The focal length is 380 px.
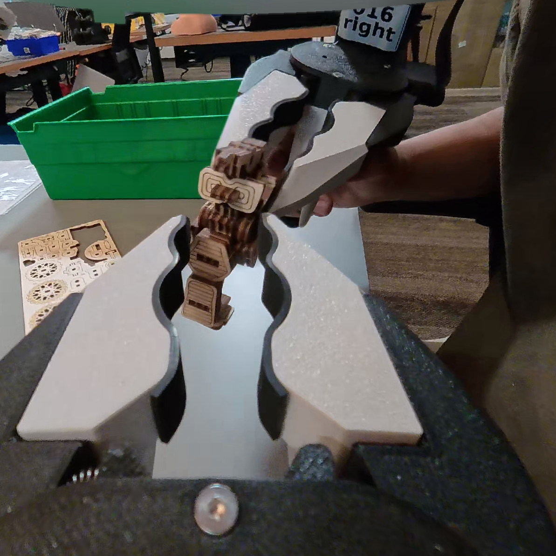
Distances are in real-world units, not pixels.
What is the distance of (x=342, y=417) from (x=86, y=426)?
0.04 metres

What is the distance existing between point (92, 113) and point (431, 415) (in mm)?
646

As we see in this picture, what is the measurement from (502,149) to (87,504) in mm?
294

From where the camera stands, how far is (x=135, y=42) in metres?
3.64

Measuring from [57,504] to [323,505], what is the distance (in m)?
0.04

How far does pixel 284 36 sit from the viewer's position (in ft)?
4.66

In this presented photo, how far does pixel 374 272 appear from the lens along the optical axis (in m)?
1.56

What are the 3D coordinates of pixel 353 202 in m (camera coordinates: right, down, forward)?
(0.056, -0.062, 0.308)

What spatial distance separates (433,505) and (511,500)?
0.039 ft

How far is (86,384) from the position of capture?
0.07m

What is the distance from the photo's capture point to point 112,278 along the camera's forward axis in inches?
3.67

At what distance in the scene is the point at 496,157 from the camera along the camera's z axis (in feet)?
1.04

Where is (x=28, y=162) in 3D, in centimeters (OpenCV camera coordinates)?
(-41.9, -19.4, 55.8)

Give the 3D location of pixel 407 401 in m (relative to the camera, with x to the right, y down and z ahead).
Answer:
(0.022, 0.022, 0.074)

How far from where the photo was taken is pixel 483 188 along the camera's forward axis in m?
0.34

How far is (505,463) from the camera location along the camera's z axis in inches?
2.67

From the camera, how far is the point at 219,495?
5.4 centimetres

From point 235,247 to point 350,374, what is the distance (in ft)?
0.24
